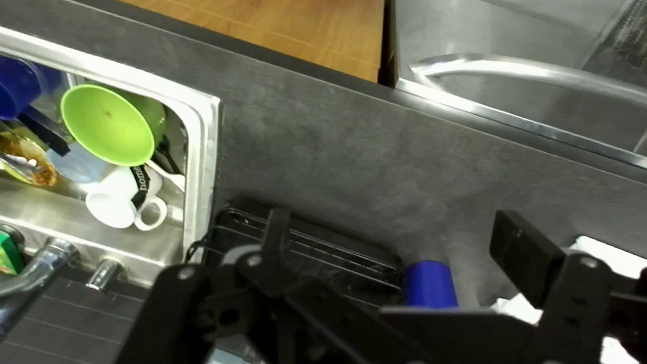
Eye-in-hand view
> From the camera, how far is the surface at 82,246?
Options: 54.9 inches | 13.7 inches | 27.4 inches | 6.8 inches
27.4 inches
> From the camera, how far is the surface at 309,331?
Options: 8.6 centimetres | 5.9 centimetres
8.6 centimetres
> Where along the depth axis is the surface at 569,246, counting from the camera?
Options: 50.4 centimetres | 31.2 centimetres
50.4 centimetres
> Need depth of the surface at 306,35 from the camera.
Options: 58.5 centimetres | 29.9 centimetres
58.5 centimetres
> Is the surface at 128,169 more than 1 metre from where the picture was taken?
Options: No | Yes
No
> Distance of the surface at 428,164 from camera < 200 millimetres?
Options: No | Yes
No
